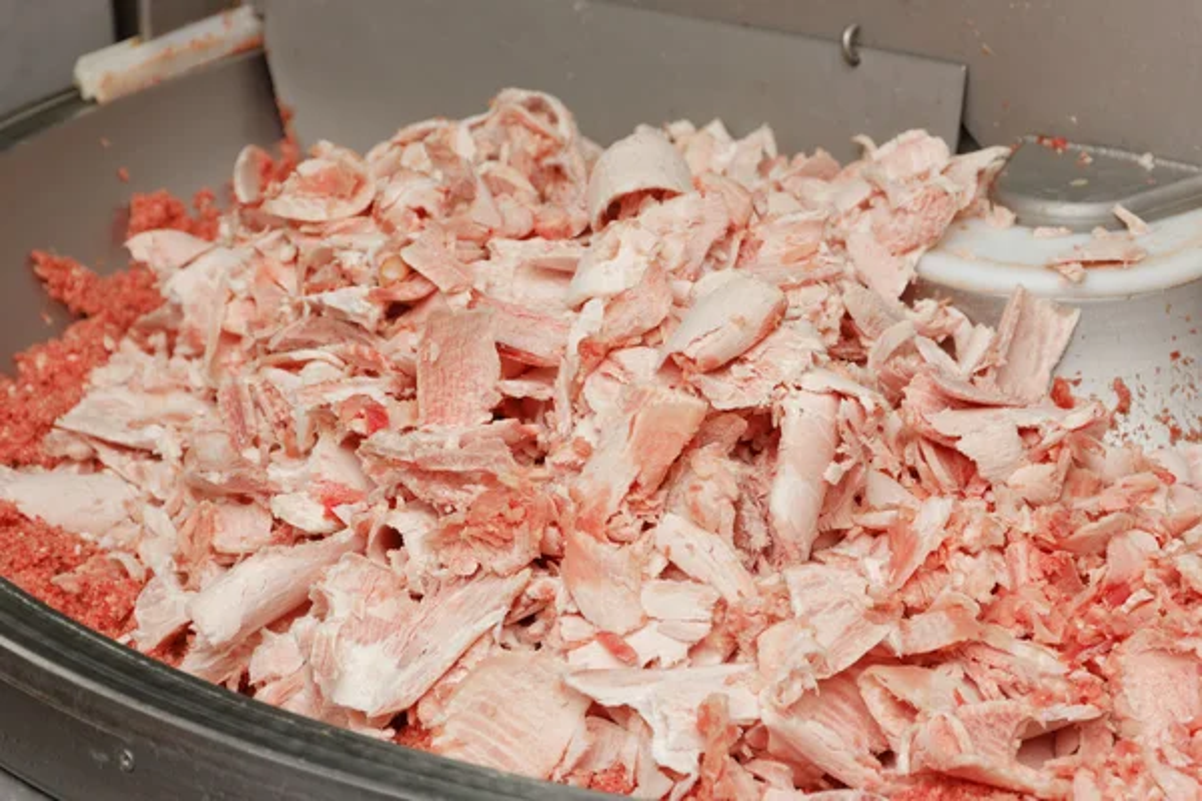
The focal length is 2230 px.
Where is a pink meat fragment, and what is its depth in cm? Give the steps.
Location: (413, 645)
Edge pixels: (329, 695), (527, 575)
Apparent size = √((527 - 329)² + (695 - 575)²) = 232 px
Real size ≈ 12.0 cm
Distance from the camera = focal length · real size / apparent size = 2230 · 12.0 / 232 = 115.3 cm
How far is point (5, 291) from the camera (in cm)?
148.1
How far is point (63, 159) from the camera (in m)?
1.530
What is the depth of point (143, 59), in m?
1.588
